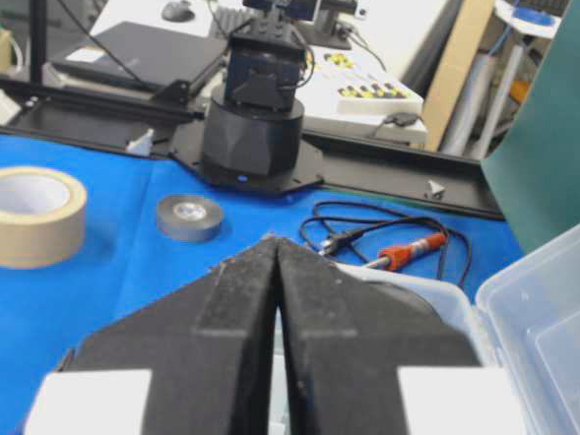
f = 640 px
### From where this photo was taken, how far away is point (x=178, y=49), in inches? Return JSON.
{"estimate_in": 46.5}

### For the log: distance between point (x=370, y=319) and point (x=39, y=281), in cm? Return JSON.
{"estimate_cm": 51.4}

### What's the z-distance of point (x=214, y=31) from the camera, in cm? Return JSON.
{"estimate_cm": 142.3}

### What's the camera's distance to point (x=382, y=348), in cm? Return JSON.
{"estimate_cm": 9.2}

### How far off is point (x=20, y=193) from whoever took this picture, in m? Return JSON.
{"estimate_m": 0.605}

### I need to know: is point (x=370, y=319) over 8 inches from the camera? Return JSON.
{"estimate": false}

